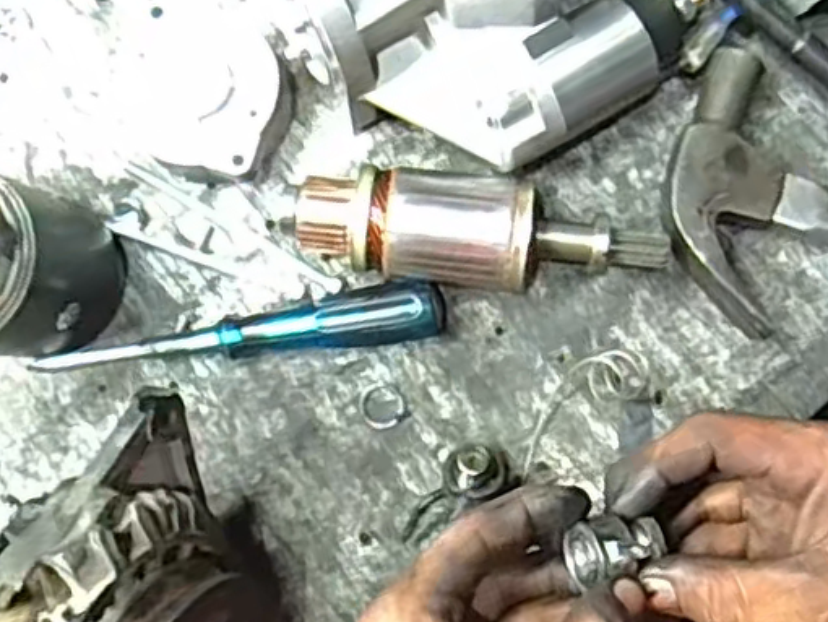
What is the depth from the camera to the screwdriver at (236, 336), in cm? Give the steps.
Edges: (40, 370), (447, 304)
True size across the line of sight ≈ 19.6 cm
Size in pixels = √((447 - 40)² + (370 - 304)²) = 412 px
Focal length ≈ 930 px
Distance from the camera = focal length · true size / size in pixels = 930 · 19.6 / 412 = 44.2 cm
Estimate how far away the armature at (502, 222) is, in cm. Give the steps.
Edges: (291, 216), (671, 255)
True size across the line of sight ≈ 17.9 cm
Size in pixels = √((671 - 291)² + (255 - 216)²) = 382 px
Distance from the camera = focal length · true size / size in pixels = 930 · 17.9 / 382 = 43.6 cm
